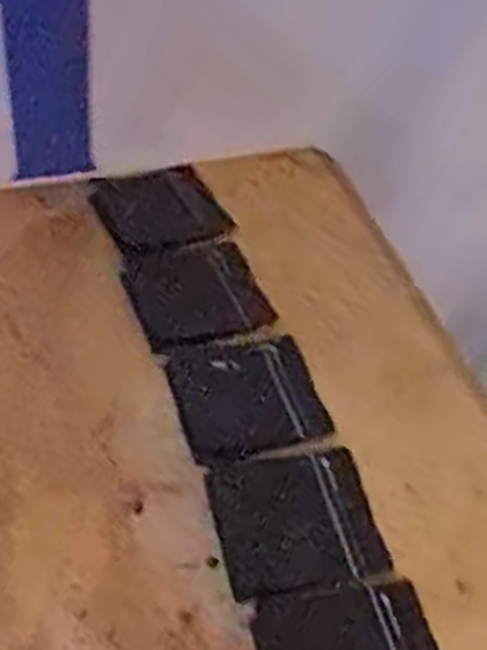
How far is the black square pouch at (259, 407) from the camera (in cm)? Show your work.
Endpoints: (178, 410), (310, 375)
True span ≈ 13.8 cm
Apparent span = √((310 - 178)² + (410 - 375)²) = 137 px
Focal length ≈ 920 px
Distance from the camera = focal length · true span / apparent span = 920 · 13.8 / 137 = 92.7 cm
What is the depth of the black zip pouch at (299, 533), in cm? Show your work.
Endpoints: (219, 536), (369, 506)
True span ≈ 13.9 cm
Apparent span = √((369 - 219)² + (536 - 506)²) = 153 px
Distance from the camera = focal length · true span / apparent span = 920 · 13.9 / 153 = 83.6 cm
